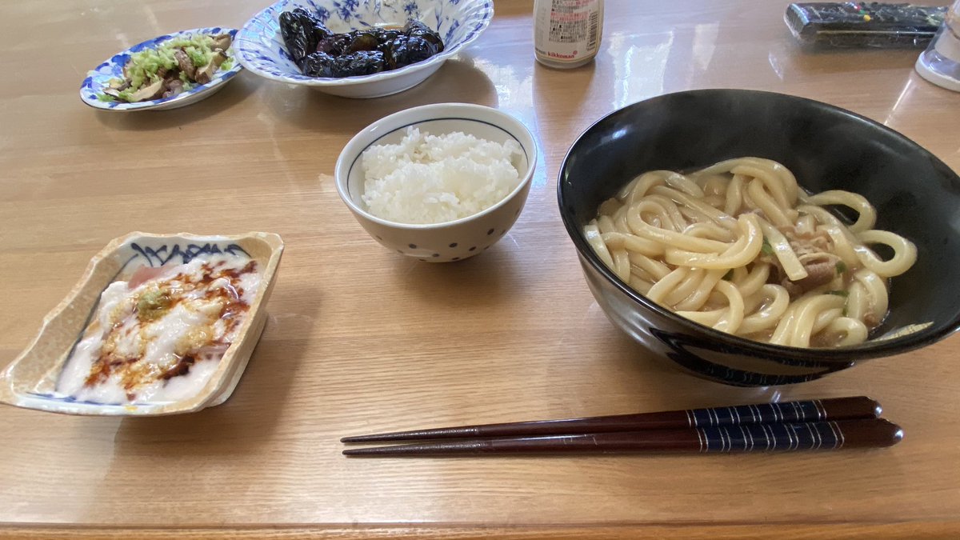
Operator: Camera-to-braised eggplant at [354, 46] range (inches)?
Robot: 20.2
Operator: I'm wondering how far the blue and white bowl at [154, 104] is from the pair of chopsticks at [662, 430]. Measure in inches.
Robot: 17.6
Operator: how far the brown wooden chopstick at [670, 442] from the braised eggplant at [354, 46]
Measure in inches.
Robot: 15.4
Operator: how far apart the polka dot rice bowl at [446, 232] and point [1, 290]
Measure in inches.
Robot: 10.6
